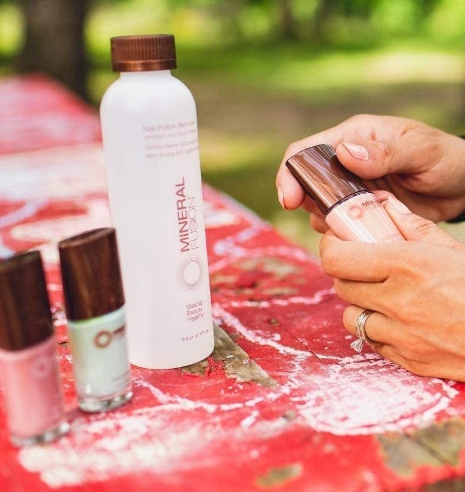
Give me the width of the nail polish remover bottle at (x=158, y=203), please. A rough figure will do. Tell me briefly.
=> roughly 0.04m
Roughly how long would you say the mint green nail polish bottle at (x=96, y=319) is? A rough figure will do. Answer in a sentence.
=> I'd say 0.08m.
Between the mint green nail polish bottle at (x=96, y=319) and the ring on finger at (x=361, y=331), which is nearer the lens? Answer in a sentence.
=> The mint green nail polish bottle sits closer.
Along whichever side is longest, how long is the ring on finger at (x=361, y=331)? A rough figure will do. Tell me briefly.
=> Roughly 0.02m.
